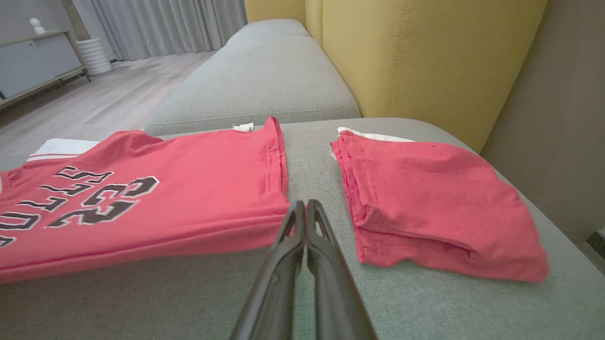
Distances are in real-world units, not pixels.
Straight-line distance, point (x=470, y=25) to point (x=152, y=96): 2056 millimeters.
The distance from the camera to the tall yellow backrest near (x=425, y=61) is 443 millimeters.
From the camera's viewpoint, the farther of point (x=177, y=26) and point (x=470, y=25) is point (x=177, y=26).
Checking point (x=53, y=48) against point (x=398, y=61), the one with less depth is point (x=398, y=61).
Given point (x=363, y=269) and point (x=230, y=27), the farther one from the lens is point (x=230, y=27).
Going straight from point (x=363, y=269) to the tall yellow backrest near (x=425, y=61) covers 447 millimeters.
